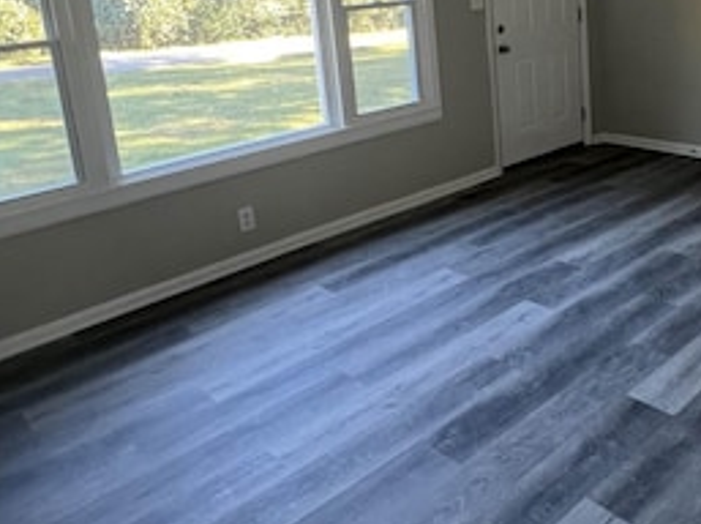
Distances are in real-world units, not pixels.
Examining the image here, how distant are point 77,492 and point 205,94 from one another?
6.29ft

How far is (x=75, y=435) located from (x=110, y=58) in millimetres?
1615

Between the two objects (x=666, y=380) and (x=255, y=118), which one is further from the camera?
(x=255, y=118)

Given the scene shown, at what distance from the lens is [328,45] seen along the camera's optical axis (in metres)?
3.86

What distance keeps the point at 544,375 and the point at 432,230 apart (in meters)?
1.57

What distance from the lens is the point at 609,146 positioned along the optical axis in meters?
5.15

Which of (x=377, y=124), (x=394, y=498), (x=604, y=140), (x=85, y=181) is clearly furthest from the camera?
(x=604, y=140)

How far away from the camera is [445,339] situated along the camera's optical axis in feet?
9.53

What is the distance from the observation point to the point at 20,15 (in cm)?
312

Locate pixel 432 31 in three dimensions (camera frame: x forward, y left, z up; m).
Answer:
(4.18, -0.52, 1.46)

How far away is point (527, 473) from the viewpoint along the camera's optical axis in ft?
7.08

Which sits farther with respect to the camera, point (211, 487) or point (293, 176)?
point (293, 176)

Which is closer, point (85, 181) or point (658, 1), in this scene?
point (85, 181)

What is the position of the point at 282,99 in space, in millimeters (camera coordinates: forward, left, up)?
(3900, 352, 920)

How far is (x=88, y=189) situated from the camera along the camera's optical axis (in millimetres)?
3449

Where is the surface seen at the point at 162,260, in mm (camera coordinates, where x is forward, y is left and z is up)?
(3706, 856, 58)

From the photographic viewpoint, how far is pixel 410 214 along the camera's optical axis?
169 inches

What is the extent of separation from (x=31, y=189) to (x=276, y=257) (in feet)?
3.91

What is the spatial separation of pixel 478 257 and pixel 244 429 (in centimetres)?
146

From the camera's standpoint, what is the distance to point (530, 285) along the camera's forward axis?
320cm

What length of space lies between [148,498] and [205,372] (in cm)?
65

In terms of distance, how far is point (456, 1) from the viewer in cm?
424

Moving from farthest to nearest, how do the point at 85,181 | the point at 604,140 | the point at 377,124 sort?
the point at 604,140, the point at 377,124, the point at 85,181
